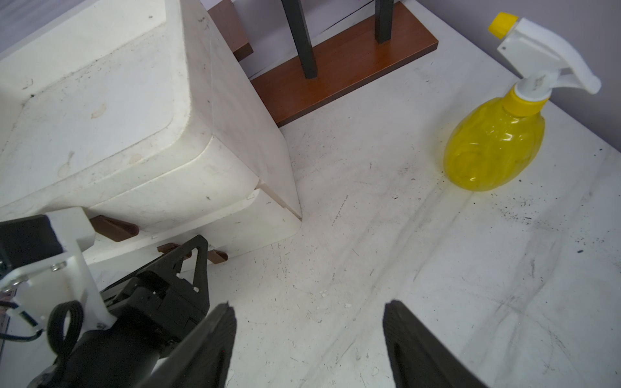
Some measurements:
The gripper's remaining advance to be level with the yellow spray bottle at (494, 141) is 17.6 centimeters.
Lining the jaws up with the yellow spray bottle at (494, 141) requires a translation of 20.6 centimeters to the right and 2.6 centimeters up.
